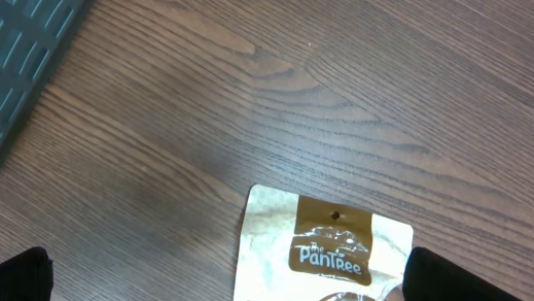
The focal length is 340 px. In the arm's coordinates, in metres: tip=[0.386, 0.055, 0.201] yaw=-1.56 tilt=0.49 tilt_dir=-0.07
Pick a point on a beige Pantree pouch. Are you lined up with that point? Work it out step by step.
Beige Pantree pouch: at (325, 251)
Where the gripper would land: (210, 193)
Offset right in the image ~ 0.098 m
Offset up in the image ~ -0.046 m
Image right, in the arm's axes = (cos(yaw), sin(yaw)) = (cos(-1.56), sin(-1.56)) = (0.011, -1.000)
Image up, in the arm's axes = (-sin(yaw), cos(yaw)) = (1.000, 0.011)
Move = offset right * image right + offset up * image up = 0.098 * (0.011, -1.000) + (-0.046) * (1.000, 0.011) = (-0.045, -0.099) m
Target = tip + move = (0.386, 0.055) + (-0.045, -0.099) = (0.341, -0.044) m
Distance to move = sqrt((-0.045)**2 + (-0.099)**2) = 0.109 m
Lined up (within 0.02 m)? 0.109 >= 0.02, so no
